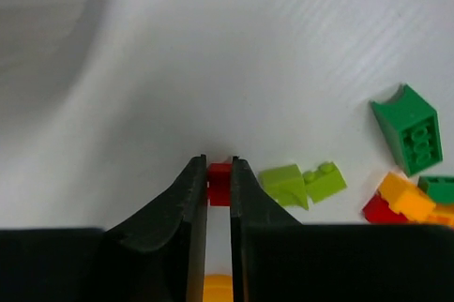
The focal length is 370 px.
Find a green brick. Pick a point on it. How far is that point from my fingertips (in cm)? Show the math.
Where the fingertips would meet: pixel (220, 166), depth ~ 14.9 cm
Green brick: pixel (407, 119), depth ~ 13.3 cm
Forward = object depth - fingertip depth = 13.3 - 14.9 = -1.6 cm
Right of the fingertips ~ 6.9 cm
Down from the fingertips ~ -1.9 cm
Distance = sqrt(forward**2 + right**2 + down**2) = sqrt((-1.6)**2 + 6.9**2 + (-1.9)**2) = 7.3 cm
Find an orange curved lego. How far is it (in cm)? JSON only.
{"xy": [218, 297], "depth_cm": 16.8}
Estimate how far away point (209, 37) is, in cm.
13.5
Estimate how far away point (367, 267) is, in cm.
3.2
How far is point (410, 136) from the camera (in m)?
0.14
